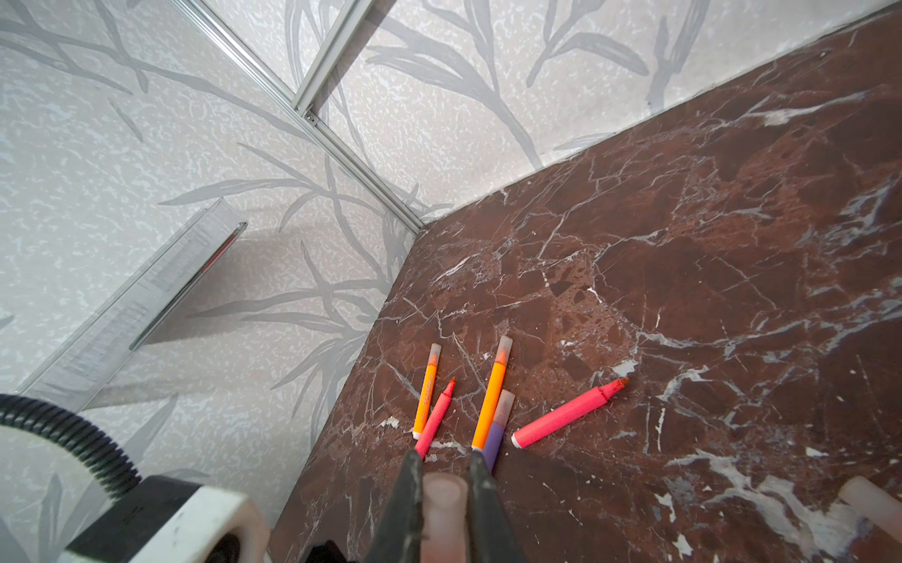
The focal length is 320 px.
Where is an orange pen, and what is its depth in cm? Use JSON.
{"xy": [437, 348], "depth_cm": 50.2}
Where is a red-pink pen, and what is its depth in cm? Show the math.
Position in the image: (593, 399)
Endpoints: (513, 443), (629, 379)
Size in the image = √((629 − 513)² + (443 − 379)²) = 132 px
Actual size ≈ 12.1 cm
Distance = focal length × actual size ÷ size in the image = 320 × 12.1 ÷ 132 = 29.3 cm
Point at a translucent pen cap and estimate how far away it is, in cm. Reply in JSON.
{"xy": [505, 401], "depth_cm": 35.3}
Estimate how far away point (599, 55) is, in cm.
46.3
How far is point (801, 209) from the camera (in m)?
0.266
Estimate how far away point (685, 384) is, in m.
0.255
